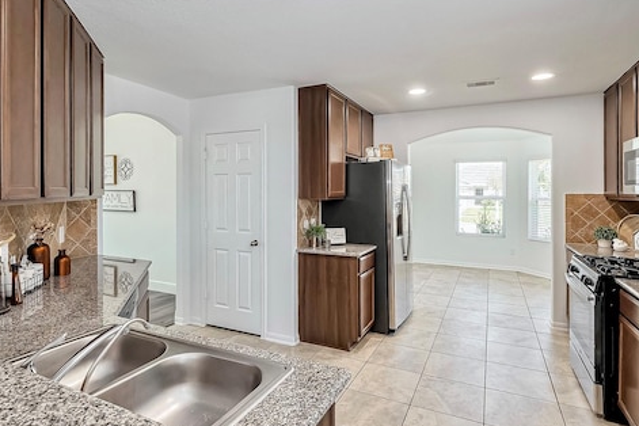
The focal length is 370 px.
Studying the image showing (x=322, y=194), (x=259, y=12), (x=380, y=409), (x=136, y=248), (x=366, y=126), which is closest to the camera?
(x=259, y=12)

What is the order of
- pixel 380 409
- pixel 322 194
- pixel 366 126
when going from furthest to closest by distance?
pixel 366 126 > pixel 322 194 > pixel 380 409

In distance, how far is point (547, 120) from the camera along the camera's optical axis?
12.6 ft

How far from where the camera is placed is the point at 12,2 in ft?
4.34

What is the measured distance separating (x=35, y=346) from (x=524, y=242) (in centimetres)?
694

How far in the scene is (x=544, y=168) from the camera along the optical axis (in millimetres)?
6048

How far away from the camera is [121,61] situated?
2850 mm

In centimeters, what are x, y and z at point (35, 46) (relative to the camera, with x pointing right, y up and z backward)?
(-110, 64, -147)

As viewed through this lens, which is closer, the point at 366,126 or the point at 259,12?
the point at 259,12

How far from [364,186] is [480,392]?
2.07m

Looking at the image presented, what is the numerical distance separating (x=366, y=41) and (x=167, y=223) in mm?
4071

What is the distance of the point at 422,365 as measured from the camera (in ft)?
10.0

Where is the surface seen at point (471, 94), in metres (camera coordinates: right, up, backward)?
(1.51, 1.17, -3.67)

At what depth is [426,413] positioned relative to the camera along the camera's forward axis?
2.40 m

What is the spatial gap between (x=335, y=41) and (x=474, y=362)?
2.74 meters

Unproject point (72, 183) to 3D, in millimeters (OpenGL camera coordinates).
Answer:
(-1190, 140, -1825)

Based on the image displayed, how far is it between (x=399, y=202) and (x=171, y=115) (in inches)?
99.5

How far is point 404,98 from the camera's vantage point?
385 centimetres

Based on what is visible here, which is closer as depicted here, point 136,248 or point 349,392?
point 349,392

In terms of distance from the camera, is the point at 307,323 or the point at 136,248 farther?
the point at 136,248

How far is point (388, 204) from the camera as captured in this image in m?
3.71

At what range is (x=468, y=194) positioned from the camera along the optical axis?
7.09 m

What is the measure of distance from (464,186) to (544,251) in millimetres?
1791
